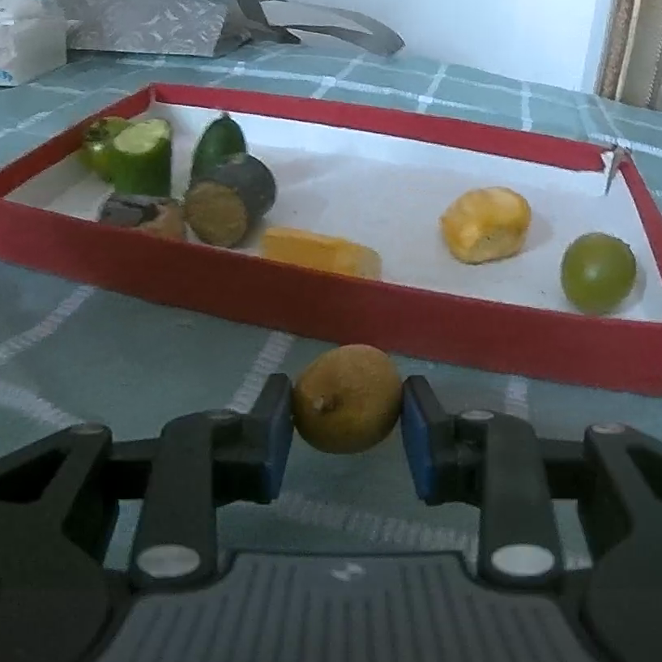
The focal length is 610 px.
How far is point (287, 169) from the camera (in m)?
0.36
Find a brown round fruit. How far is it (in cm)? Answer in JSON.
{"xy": [348, 394], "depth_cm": 13.6}
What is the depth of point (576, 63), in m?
0.79
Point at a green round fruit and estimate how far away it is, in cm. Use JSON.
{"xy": [600, 270], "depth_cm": 24.4}
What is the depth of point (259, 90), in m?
0.51
